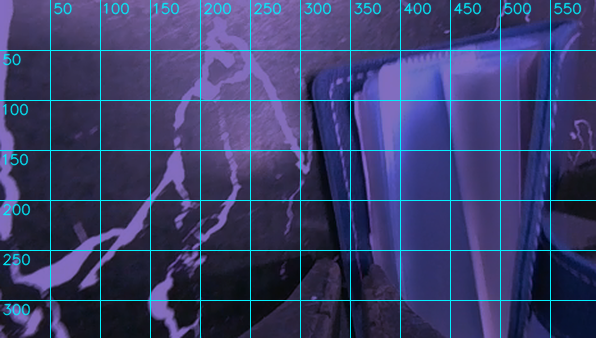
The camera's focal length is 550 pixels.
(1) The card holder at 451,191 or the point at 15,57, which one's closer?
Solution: In the depth comparison of the point at 15,57 and the card holder at 451,191, the closer one is the point at 15,57.
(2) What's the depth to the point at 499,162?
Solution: The range from the camera to the point at 499,162 is 14.1 cm.
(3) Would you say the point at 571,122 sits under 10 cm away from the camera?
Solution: No.
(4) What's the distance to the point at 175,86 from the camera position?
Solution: In camera coordinates, the point at 175,86 has a depth of 12.7 cm.
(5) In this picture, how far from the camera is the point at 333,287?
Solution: Along the camera's viewing axis, the point at 333,287 is 13.1 cm out.
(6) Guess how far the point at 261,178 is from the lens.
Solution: Measured from the camera, the point at 261,178 is 13.9 cm away.
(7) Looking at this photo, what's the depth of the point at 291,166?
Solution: The point at 291,166 sits 14.1 cm from the camera.
